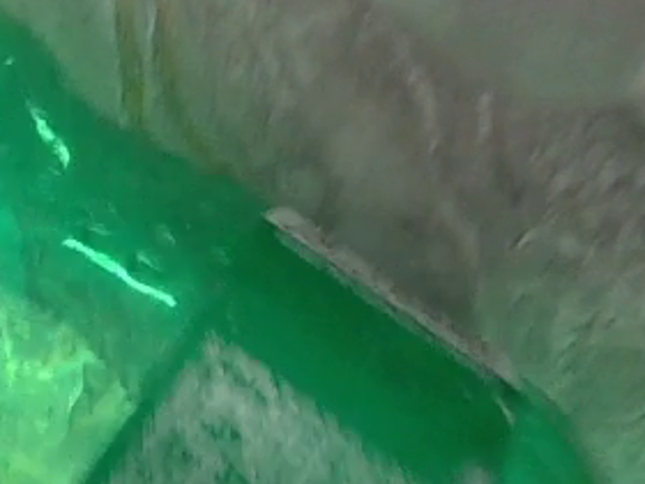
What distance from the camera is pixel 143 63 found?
0.425 ft

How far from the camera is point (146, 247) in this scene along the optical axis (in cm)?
8.7

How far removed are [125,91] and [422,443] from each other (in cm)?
7.1

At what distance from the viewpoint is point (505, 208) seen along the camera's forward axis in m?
0.127

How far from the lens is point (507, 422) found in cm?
9.2

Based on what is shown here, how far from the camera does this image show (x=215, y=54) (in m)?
0.128

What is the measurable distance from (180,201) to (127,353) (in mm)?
17

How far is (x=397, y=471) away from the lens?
0.084 meters

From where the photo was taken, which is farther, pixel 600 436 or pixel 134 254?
pixel 600 436

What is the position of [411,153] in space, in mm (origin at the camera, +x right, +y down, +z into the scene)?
(12, -13, 127)

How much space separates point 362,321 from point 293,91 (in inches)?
1.86

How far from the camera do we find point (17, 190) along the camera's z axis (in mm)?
87

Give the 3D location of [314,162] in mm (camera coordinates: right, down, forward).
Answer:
(-1, -12, 129)

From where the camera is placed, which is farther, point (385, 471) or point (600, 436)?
point (600, 436)

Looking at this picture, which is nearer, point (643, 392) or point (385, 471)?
point (385, 471)

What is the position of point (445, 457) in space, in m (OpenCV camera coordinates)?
(0.011, 0.019, 0.086)

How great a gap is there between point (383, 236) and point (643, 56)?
57 millimetres

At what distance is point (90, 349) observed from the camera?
8.3 cm

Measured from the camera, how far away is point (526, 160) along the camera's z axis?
0.410ft

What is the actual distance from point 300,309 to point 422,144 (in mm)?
46
